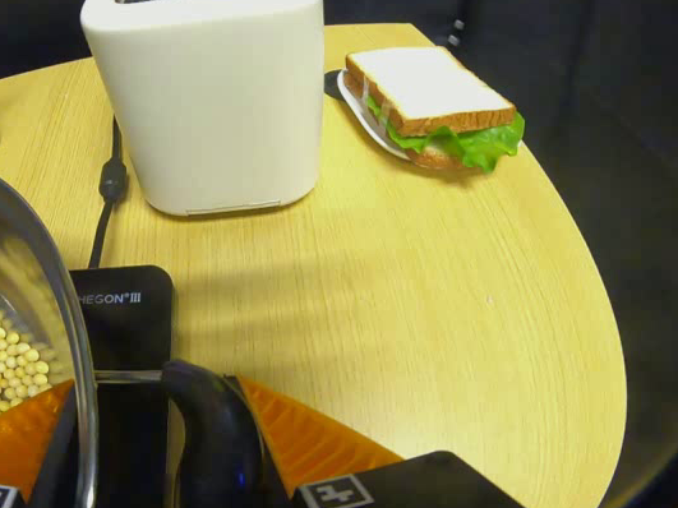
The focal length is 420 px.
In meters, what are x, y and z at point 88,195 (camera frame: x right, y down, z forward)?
(-0.187, -0.049, 0.264)

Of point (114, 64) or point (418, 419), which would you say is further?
point (418, 419)

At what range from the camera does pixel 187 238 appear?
25.0 cm

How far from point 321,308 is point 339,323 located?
0.58 inches

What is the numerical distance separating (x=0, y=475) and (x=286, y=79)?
0.662ft

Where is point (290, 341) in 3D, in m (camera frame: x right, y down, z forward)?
(-0.024, 0.054, 0.222)

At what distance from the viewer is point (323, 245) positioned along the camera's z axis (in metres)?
0.259

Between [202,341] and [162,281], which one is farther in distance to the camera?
[202,341]

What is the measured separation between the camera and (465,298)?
0.249 metres

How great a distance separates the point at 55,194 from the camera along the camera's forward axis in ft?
0.854

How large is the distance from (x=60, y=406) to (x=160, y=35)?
165mm

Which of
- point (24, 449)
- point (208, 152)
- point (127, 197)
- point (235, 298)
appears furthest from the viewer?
point (127, 197)

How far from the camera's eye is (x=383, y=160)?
30.5 cm

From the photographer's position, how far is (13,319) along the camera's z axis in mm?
147

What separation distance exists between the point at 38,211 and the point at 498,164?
0.369 m

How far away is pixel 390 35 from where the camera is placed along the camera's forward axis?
0.429 meters

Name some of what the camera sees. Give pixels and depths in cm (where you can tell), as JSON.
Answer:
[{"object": "black induction cooktop", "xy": [125, 306], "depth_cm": 17.2}, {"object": "white toaster", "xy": [206, 78], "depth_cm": 16.2}, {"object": "sandwich", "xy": [434, 106], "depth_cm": 26.7}, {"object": "black cable", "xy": [105, 185]}]

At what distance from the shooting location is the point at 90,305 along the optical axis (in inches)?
6.60
